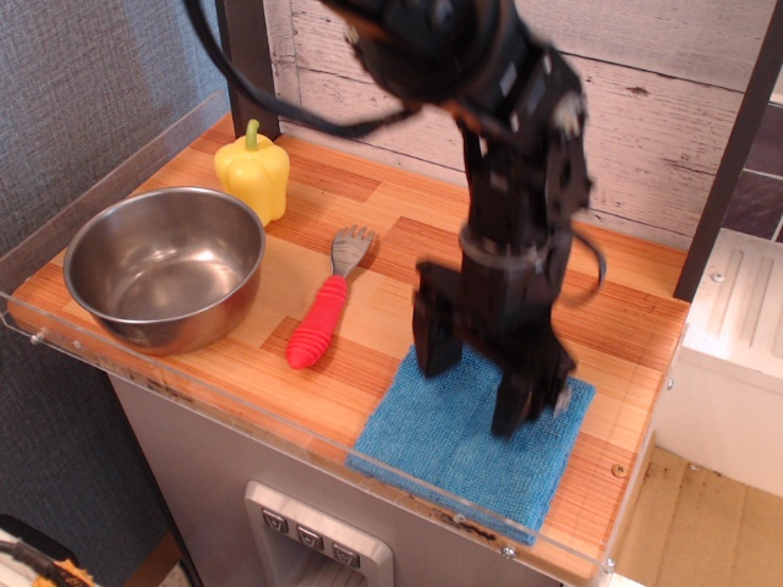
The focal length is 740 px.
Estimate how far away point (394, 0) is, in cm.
19.0
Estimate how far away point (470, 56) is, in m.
0.216
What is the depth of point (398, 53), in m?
0.222
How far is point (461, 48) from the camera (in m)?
0.211
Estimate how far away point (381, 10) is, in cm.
18.9
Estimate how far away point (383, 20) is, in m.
0.191
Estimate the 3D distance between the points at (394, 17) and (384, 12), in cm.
0.4
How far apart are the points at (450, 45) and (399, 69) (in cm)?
1.7
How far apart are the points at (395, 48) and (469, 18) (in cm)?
2.3
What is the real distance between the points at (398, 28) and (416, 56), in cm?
1.8
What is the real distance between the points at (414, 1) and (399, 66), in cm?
2.7
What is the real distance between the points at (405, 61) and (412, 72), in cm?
0.5
